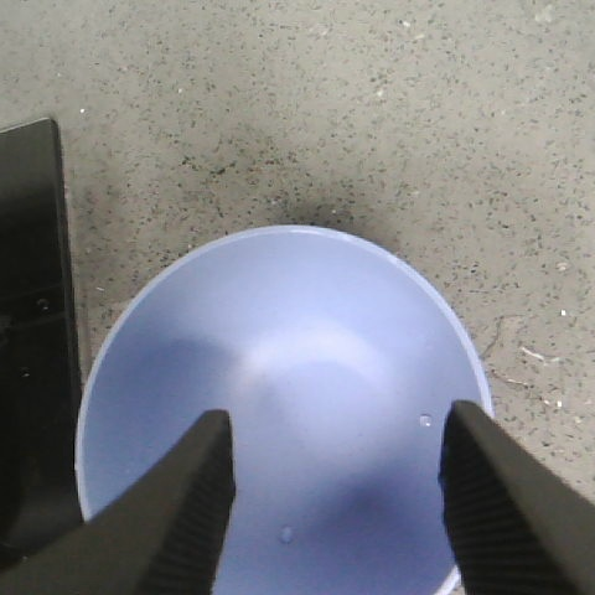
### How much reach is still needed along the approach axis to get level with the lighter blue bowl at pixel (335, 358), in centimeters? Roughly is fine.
Approx. 16cm.

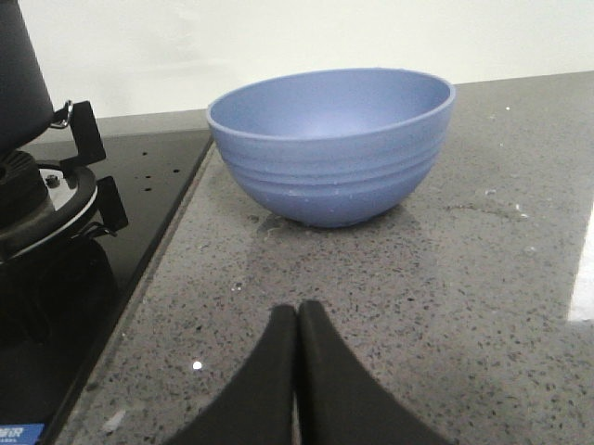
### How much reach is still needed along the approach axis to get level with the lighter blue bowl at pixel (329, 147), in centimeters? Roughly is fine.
Approx. 12cm.

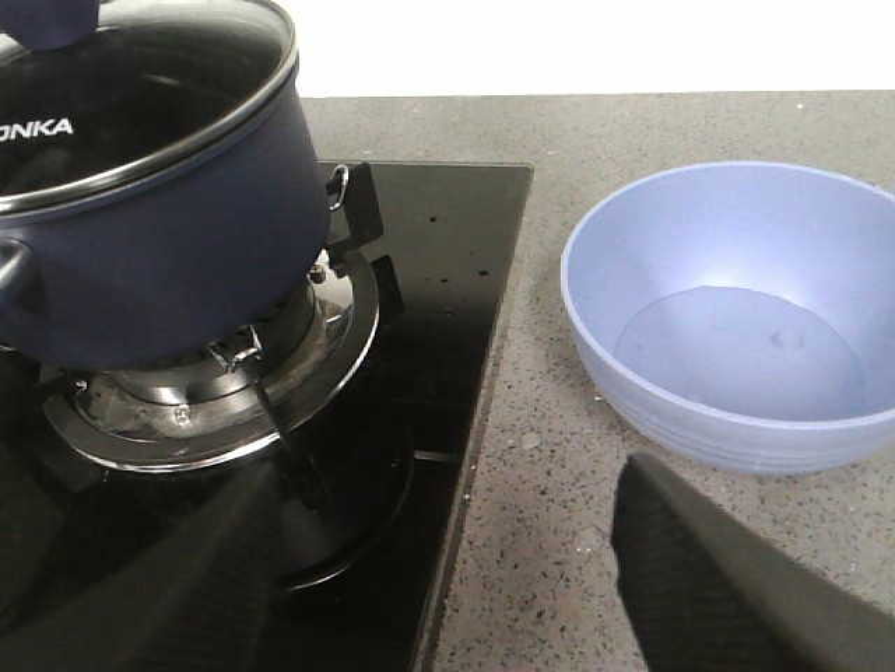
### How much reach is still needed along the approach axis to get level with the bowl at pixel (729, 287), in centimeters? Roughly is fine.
Approx. 22cm.

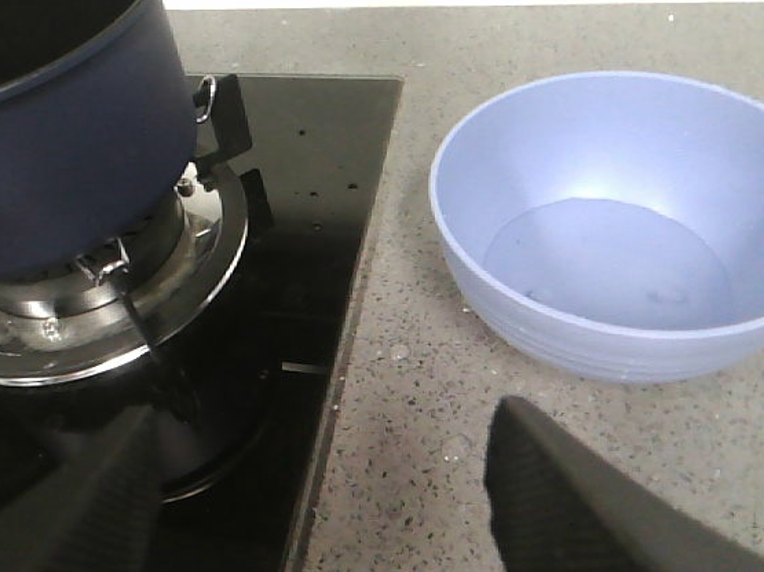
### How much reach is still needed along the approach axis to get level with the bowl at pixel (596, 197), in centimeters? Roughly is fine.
Approx. 22cm.

